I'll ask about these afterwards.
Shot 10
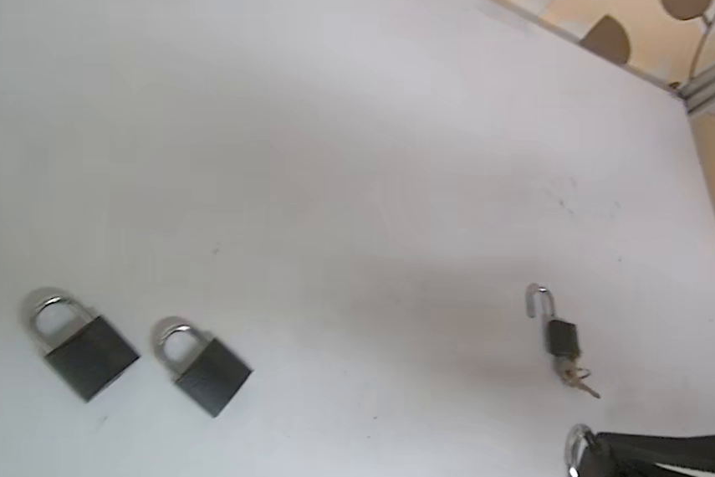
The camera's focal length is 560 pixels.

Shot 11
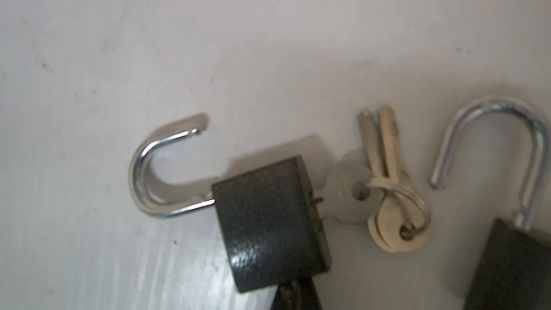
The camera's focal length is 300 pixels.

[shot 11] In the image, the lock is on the right.
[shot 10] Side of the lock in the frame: left.
